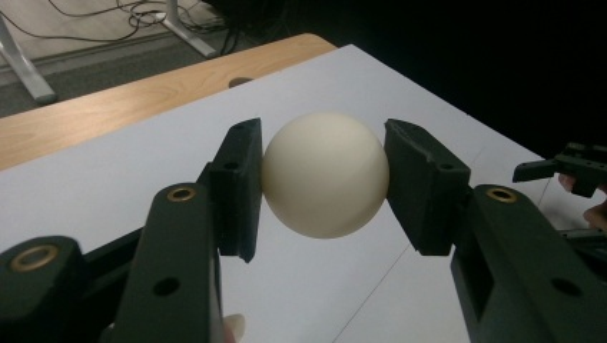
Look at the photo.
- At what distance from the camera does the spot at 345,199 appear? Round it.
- 4 in
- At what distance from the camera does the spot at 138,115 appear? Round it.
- 15 in
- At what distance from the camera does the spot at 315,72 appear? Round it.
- 20 in
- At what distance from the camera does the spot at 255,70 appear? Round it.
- 20 in
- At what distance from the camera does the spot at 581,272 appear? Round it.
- 2 in
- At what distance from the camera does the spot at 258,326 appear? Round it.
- 9 in
